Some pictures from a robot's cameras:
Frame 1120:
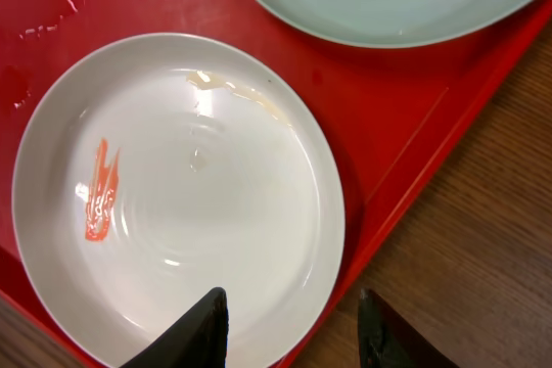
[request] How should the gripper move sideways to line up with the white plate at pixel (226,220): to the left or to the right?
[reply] Left
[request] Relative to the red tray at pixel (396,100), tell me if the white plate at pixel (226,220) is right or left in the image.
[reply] Left
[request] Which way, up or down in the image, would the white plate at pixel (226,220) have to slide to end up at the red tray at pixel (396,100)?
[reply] Up
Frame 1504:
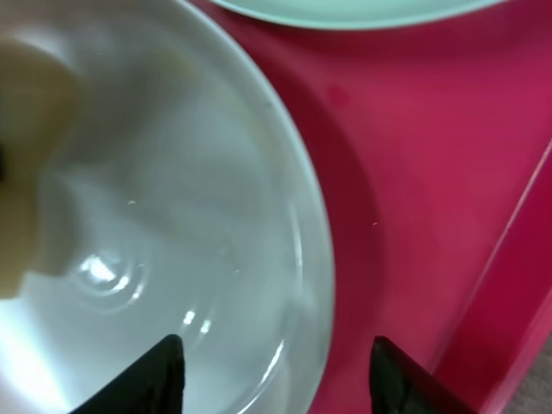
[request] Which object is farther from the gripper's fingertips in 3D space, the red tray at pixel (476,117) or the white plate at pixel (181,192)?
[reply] The red tray
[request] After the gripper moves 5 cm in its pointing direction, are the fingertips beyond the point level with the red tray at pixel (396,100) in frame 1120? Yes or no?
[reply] No
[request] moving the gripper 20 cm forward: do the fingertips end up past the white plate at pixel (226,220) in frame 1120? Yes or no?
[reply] Yes
